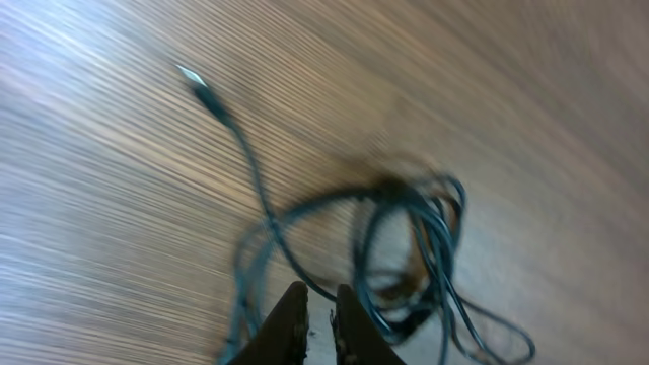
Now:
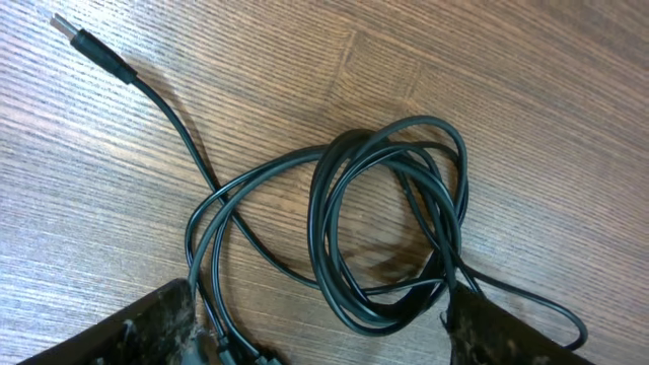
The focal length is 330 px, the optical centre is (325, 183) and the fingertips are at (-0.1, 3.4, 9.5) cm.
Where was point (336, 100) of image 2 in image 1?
[374, 151]
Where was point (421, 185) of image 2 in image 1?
[429, 225]
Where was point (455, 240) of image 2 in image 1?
[451, 272]
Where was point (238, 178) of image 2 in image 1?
[290, 207]
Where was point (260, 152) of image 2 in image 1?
[306, 185]
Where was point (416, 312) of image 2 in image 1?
[413, 328]
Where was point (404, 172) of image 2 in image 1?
[421, 216]
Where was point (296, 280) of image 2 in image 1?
[320, 294]
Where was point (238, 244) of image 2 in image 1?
[279, 262]
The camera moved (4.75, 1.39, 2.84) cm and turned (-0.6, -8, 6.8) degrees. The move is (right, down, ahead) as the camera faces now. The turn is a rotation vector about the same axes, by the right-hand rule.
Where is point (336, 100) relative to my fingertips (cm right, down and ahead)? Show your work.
Same point in image 1: (374, 151)
Lens distortion: small
Without the rotation = (374, 151) rotated by (0.6, 8, -6.8) degrees = (418, 138)
Disparity in x = 418 - 336 = 82 px
Pixels from centre = 418 - 325 = 93 px
Depth = (focal length * move right - pixels from centre * move ahead) / disparity = (330 * 4.75 - 93 * 2.84) / 82 = (1567.5 - 264.12) / 82 = 1303.38 / 82 = 15.9 cm
Right of the camera = (x - centre x) * depth / focal length = (336 - 325) * 15.9 / 330 = 0.5 cm
Down from the camera = (y - centre y) * depth / focal length = (100 - 183) * 15.9 / 330 = -4.0 cm
Offset = (right, down, depth) - fingertips = (0.5, -4.0, 15.9) - (-0.1, 3.4, 9.5) = (0.6, -7.4, 6.4) cm
Between the fingers? no
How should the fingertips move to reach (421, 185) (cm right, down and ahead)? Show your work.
Same point in image 1: (429, 225)
Lens distortion: small
Without the rotation = (429, 225) rotated by (0.6, 8, -6.8) degrees = (486, 208)
Disparity in x = 486 - 421 = 65 px
Pixels from centre = 486 - 325 = 161 px
Depth = (focal length * move right - pixels from centre * move ahead) / disparity = (330 * 4.75 - 161 * 2.84) / 65 = (1567.5 - 457.24) / 65 = 1110.26 / 65 = 17.1 cm
Right of the camera = (x - centre x) * depth / focal length = (421 - 325) * 17.1 / 330 = 5.0 cm
Down from the camera = (y - centre y) * depth / focal length = (185 - 183) * 17.1 / 330 = 0.1 cm
Offset = (right, down, depth) - fingertips = (5.0, 0.1, 17.1) - (-0.1, 3.4, 9.5) = (5.1, -3.3, 7.6) cm
Between the fingers? no
